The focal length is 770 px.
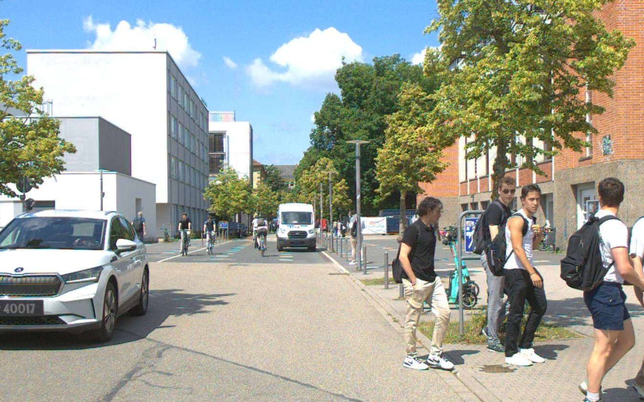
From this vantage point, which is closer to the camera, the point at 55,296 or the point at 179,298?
the point at 55,296

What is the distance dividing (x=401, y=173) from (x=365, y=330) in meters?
8.77

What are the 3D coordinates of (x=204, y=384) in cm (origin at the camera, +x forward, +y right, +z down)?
(731, -112, 168)

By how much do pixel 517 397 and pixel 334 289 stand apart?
1064cm

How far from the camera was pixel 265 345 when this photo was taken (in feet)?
31.3

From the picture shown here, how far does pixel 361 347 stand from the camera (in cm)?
950

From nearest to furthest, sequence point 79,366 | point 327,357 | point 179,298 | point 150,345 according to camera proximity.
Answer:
point 79,366 < point 327,357 < point 150,345 < point 179,298

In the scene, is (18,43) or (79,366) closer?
(79,366)

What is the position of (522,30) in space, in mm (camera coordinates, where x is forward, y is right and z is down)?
(10370, 2678, -2173)

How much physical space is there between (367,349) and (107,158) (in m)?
46.9

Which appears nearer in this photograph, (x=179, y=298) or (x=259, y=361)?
(x=259, y=361)

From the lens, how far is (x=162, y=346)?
9.48 m

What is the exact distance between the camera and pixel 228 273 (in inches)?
870

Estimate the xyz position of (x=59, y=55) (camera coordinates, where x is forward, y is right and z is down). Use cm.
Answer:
(6758, -2303, -1218)

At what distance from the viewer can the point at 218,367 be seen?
8.09 m

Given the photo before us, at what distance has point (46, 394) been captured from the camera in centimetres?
680

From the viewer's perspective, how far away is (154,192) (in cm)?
6256

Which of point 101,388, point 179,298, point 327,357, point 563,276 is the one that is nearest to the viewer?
point 563,276

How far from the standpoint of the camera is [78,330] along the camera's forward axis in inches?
354

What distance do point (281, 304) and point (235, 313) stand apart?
168 cm

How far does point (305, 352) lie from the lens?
9.08m

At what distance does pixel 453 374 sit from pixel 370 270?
50.7 feet

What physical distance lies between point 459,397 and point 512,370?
56.0 inches
